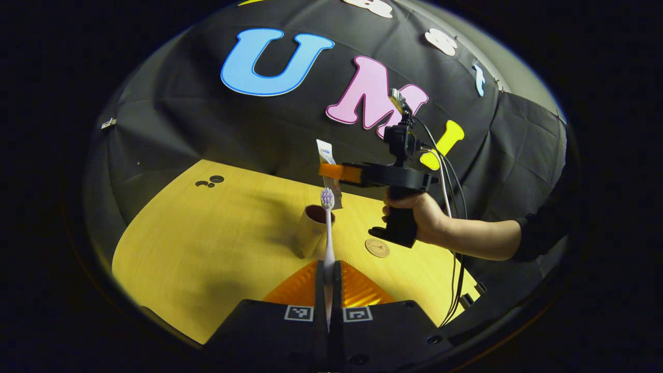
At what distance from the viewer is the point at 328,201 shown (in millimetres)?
171

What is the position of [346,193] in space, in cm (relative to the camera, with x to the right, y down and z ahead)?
(7.0, 1.5, 75.2)

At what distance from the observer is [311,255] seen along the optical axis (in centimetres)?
35.3

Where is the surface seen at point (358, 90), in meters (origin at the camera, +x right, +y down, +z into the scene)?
(0.088, -0.374, 0.449)

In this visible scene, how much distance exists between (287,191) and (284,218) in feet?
0.50

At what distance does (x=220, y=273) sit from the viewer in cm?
21.6

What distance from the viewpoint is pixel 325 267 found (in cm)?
12.5

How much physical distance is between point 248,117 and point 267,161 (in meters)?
0.20

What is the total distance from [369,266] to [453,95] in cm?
86.1

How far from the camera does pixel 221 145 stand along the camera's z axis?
48.3 cm

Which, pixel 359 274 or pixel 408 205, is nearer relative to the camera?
pixel 359 274

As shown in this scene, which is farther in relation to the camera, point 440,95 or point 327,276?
point 440,95

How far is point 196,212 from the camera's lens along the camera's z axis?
309mm

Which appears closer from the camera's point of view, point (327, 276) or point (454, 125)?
point (327, 276)

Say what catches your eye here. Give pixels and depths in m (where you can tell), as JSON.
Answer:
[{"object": "white toothpaste tube", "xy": [325, 151]}, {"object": "wooden desktop", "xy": [217, 244], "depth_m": 0.270}, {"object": "white toothbrush", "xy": [328, 228]}, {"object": "round coaster", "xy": [376, 247], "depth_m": 0.467}]

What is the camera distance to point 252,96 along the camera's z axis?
0.40 metres

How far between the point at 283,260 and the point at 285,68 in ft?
1.94

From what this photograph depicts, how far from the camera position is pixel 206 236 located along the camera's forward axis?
0.886 feet
